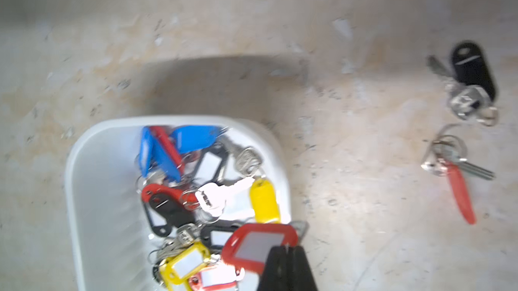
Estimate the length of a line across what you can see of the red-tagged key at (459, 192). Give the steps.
Physical size ≈ 4.9 cm
Opposite edges: (451, 164), (470, 224)
Apparent size = √((470 − 451)² + (224 − 164)²) = 63 px
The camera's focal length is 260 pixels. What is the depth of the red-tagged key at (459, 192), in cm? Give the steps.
Depth = focal length × physical size ÷ apparent size = 260 × 4.9 ÷ 63 = 20.2 cm
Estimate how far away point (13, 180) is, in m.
0.28
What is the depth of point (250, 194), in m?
0.23
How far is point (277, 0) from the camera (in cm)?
21.2
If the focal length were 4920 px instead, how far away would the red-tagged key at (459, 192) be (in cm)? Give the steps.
Depth = focal length × physical size ÷ apparent size = 4920 × 4.9 ÷ 63 = 382.7 cm
